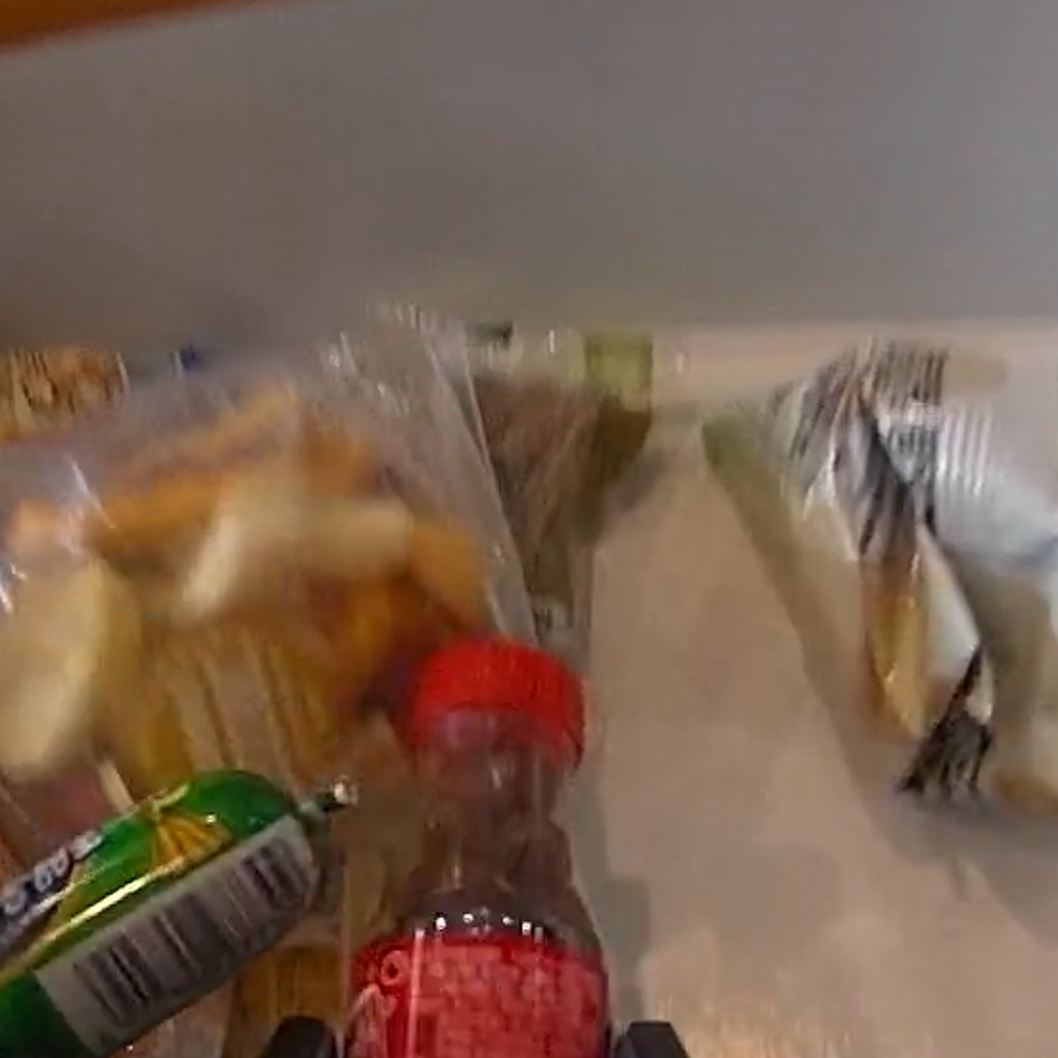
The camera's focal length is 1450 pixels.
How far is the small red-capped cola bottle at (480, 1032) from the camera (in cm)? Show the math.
Physical size ≈ 2.3 cm
Opposite edges: (348, 1028), (606, 1036)
Size in pixels = √((606 − 348)² + (1036 − 1028)²) = 258 px
Depth = focal length × physical size ÷ size in pixels = 1450 × 2.3 ÷ 258 = 12.9 cm
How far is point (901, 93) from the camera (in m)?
0.217
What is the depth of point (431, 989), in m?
0.128
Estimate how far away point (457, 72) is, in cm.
22.1
